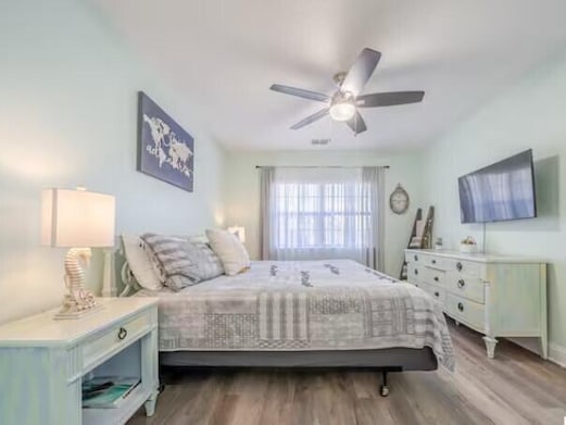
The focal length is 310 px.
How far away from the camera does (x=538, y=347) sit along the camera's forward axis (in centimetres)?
241

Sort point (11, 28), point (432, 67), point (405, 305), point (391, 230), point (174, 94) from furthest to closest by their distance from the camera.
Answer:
point (391, 230) > point (174, 94) > point (432, 67) > point (405, 305) > point (11, 28)

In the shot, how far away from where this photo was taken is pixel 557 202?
2290 millimetres

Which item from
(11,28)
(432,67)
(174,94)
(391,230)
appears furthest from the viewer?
(391,230)

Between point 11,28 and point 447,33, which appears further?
point 447,33

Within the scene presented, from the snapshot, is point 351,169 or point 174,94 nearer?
point 174,94

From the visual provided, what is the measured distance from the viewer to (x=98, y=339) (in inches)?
50.4

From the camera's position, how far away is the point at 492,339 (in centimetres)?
235

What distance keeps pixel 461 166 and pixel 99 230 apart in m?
3.94

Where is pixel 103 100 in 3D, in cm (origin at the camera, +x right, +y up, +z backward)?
(-114, 71, -206)

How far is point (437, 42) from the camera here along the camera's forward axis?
2.14 m

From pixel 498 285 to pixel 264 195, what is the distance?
11.6ft

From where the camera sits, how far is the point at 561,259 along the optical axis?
2.26 m

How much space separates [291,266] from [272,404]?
146 cm

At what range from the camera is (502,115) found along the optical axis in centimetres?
295

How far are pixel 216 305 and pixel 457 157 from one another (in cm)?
356

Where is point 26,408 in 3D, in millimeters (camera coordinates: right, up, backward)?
(-872, -669, -1124)

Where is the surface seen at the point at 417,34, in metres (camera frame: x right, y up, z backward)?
(0.92, 1.21, -2.06)

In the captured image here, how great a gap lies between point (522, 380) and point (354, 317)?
126 cm

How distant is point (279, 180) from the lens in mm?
5167

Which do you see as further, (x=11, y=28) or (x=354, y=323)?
(x=354, y=323)

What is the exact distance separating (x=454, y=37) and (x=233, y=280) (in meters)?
2.34

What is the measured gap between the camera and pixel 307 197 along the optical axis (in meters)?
5.13
